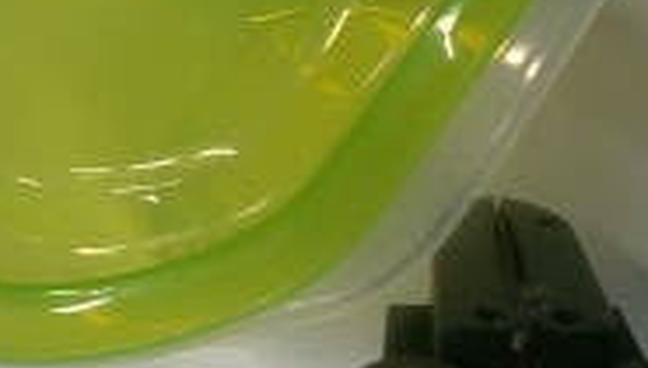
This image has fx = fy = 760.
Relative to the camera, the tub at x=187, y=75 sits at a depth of 16 centimeters.
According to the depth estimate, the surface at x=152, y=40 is 17 centimeters from the camera.
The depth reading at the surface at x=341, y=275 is 12 centimeters.
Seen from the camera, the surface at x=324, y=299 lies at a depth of 12 centimeters.
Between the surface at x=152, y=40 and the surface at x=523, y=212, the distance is 10 centimeters.
